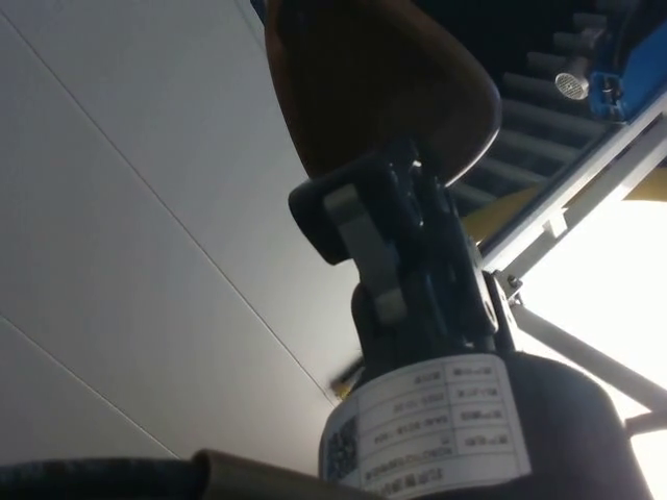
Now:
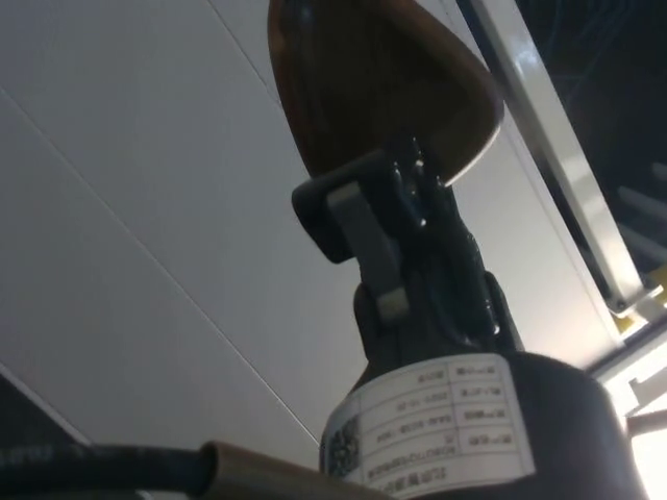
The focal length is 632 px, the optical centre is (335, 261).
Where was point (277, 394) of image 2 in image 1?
[110, 401]
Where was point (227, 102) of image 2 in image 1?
[24, 109]
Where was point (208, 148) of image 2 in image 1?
[8, 158]
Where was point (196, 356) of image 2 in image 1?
[16, 377]
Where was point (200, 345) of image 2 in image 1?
[20, 365]
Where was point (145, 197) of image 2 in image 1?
out of view
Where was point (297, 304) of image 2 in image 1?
[123, 308]
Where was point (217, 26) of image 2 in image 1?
[6, 31]
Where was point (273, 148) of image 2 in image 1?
[80, 153]
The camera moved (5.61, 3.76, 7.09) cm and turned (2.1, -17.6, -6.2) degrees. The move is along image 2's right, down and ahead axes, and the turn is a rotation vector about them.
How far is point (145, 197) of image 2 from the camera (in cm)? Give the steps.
Match in image 1: out of view, so can't triangulate
Estimated depth ≈ 138.4 cm
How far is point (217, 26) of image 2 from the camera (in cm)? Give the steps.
Match in image 1: (6, 31)
Lens distortion: small
With the camera's turn undone = (6, 31) rotated by (-2.1, 17.6, 6.2) degrees = (249, 57)
Disparity in x = 249 - 217 = 32 px
Pixels from centre = 249 - 335 = -86 px
Depth = (focal length * move right - pixels from centre * move ahead) / disparity = (632 * 5.61 - (-86) * 7.09) / 32 = (3545.52 - (-609.74)) / 32 = 4155.26 / 32 = 129.9 cm
